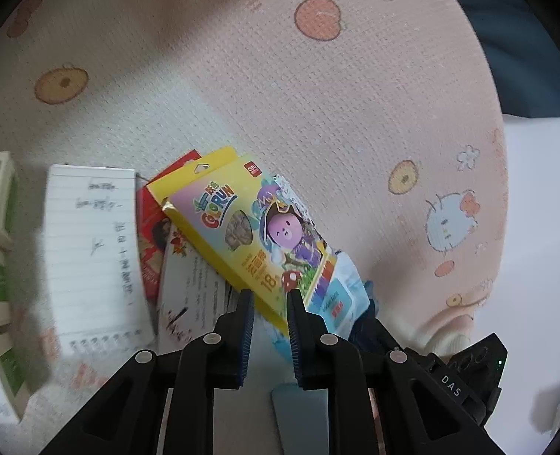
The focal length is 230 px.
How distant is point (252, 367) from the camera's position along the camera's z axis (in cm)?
17.8

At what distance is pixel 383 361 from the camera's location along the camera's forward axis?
0.068 metres

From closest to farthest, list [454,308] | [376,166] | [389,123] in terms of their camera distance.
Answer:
[389,123]
[376,166]
[454,308]

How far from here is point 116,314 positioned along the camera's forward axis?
0.356 ft

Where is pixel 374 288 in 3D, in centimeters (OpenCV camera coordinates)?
(19.8, 12.7, 43.5)

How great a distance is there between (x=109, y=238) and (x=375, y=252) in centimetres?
39.4

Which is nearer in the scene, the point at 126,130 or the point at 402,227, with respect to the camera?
the point at 126,130

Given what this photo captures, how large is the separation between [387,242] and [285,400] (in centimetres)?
31.1

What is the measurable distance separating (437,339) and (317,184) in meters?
0.651

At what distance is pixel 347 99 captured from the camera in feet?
0.766

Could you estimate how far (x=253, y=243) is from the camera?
0.648ft

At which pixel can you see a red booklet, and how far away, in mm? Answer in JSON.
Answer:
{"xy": [154, 228], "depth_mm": 154}

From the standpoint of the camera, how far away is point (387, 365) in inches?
2.49

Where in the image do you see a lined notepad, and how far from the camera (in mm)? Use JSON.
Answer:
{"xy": [89, 250], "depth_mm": 106}

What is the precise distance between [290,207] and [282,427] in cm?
24.7

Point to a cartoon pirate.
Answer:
(285, 230)

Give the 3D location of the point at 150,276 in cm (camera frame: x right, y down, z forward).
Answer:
(-9.3, 3.5, 14.1)

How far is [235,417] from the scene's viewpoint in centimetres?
14.4

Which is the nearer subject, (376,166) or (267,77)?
(267,77)

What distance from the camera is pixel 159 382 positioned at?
2.24 inches
